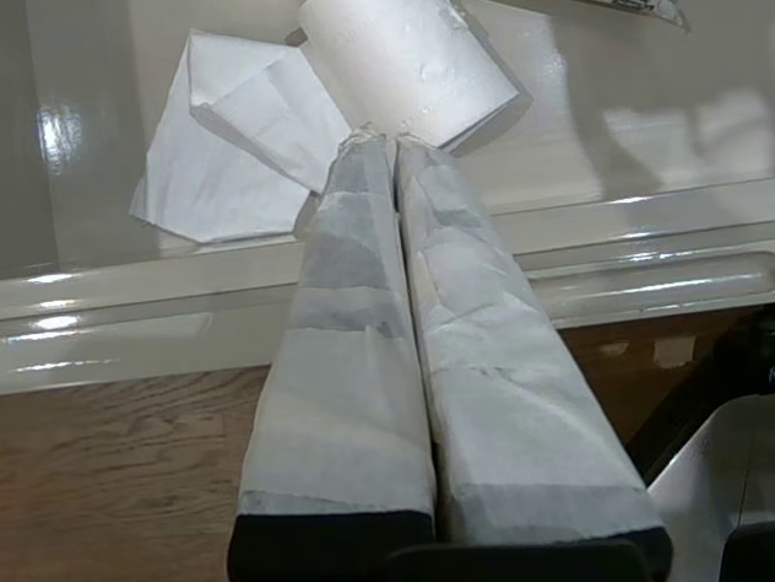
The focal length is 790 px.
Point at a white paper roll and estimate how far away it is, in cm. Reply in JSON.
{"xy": [411, 73], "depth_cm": 39.1}
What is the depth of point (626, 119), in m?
0.434
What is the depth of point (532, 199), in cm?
43.6
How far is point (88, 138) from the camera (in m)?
0.453
